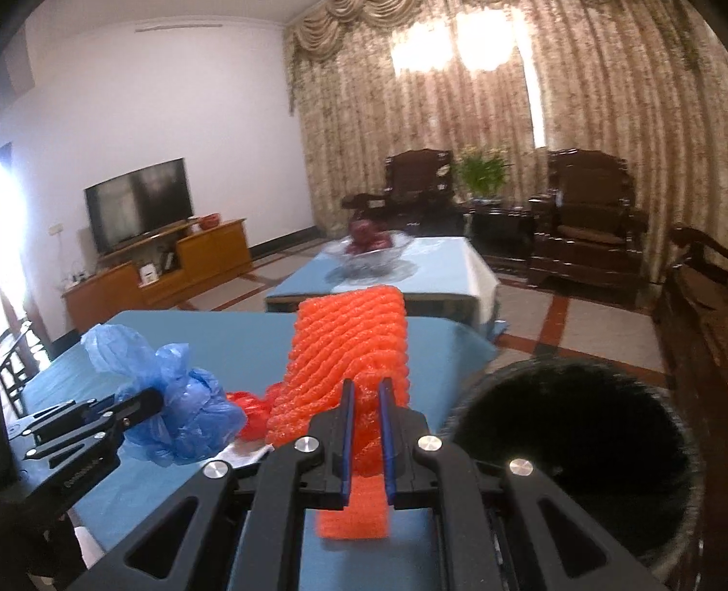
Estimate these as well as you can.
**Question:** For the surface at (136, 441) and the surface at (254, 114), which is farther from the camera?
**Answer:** The surface at (254, 114) is deeper.

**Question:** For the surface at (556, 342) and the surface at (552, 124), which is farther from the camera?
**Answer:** The surface at (552, 124) is deeper.

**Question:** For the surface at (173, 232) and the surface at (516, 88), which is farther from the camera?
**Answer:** The surface at (173, 232) is deeper.

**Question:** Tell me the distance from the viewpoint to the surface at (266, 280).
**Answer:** 272 centimetres or so.

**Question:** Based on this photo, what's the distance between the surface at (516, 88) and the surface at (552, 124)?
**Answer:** Around 45 centimetres.

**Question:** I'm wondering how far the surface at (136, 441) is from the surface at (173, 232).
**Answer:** approx 317 centimetres

